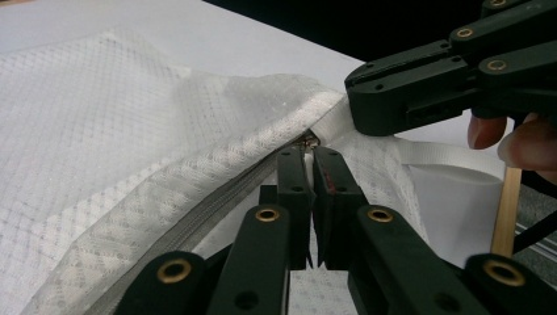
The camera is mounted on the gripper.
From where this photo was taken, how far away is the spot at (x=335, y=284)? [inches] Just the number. 5.3
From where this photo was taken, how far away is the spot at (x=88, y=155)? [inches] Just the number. 7.1
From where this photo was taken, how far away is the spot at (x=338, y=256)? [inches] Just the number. 3.0
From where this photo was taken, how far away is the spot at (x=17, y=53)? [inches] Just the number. 9.9
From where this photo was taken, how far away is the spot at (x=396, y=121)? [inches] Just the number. 4.4
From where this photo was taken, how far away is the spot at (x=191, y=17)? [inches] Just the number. 13.9
